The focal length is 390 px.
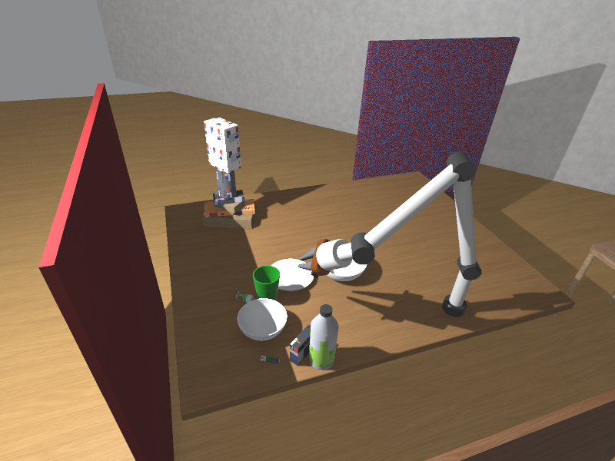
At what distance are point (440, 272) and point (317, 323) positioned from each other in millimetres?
601

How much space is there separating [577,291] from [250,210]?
1.939m

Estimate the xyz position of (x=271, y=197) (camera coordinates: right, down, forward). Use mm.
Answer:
(-157, -144, 1698)

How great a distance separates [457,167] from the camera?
0.887m

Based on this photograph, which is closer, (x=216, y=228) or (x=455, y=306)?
(x=455, y=306)

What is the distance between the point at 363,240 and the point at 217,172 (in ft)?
2.379

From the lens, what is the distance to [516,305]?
122.7cm

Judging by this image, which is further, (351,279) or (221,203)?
(221,203)

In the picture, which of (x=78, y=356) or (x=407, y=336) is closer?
(x=407, y=336)

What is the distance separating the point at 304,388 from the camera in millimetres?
1657

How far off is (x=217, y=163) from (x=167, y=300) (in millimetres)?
986

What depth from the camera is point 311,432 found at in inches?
59.30

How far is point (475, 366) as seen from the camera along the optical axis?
69.82 inches

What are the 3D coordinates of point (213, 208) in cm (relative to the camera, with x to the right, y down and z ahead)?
(-36.4, -8.5, 149.5)

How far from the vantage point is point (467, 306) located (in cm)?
117.4

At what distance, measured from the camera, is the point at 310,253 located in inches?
41.77

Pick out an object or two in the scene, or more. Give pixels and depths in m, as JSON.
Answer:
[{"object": "bottle", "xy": [323, 339], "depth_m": 0.939}, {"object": "can", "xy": [226, 184], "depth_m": 1.420}, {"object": "cup", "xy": [266, 277], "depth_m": 1.195}]

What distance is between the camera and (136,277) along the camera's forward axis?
1.272m
